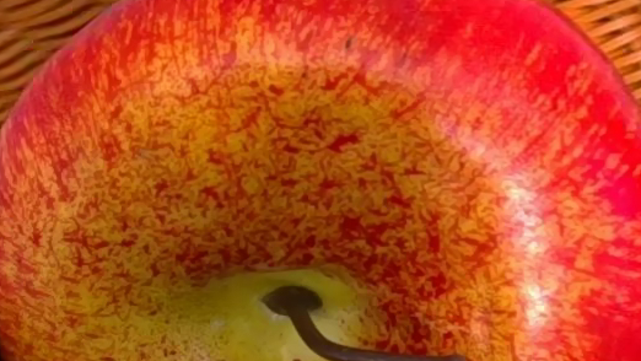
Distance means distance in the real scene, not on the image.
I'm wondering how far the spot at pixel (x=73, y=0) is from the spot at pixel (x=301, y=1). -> The vector from the spot at pixel (x=301, y=1) to the spot at pixel (x=73, y=0) has a length of 0.150 meters.
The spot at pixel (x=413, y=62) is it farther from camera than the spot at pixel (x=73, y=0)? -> No
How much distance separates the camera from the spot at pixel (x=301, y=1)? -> From the lens, the spot at pixel (x=301, y=1) is about 0.072 meters away.
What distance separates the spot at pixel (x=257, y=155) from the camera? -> The distance from the camera to the spot at pixel (x=257, y=155) is 0.071 meters.
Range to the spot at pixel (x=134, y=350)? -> The camera sees the spot at pixel (x=134, y=350) at a depth of 0.075 meters.
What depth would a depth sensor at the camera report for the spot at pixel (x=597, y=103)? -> From the viewpoint of this photo, the spot at pixel (x=597, y=103) is 0.075 meters away.
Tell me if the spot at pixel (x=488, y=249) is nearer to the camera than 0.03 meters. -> No
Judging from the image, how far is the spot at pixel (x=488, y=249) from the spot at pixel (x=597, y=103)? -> The vector from the spot at pixel (x=488, y=249) to the spot at pixel (x=597, y=103) has a length of 0.017 meters.
